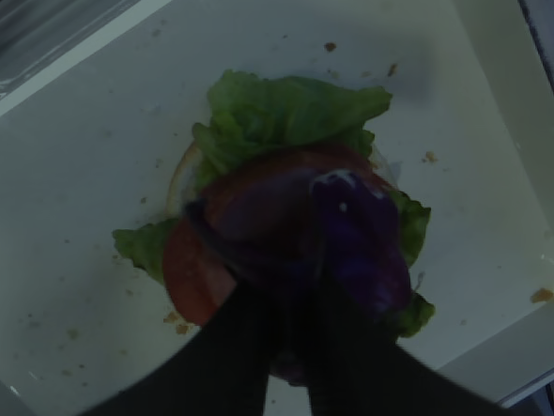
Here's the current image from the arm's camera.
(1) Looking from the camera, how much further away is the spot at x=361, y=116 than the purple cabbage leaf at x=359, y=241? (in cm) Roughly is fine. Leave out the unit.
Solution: 4
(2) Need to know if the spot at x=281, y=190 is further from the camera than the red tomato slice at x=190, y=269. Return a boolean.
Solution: false
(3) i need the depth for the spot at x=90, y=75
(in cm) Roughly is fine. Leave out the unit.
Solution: 16
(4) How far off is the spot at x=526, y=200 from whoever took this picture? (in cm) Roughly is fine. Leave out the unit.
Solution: 20
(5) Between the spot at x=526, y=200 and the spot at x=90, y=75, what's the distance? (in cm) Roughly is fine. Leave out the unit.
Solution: 18
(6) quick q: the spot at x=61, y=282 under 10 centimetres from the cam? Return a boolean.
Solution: false
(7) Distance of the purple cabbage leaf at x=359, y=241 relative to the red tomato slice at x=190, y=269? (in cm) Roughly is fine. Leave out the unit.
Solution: 6
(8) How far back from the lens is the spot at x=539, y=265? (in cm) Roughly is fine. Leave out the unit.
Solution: 21
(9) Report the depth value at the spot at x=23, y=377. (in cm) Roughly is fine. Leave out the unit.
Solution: 20
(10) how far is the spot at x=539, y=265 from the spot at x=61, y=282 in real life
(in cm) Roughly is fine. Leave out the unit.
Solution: 21
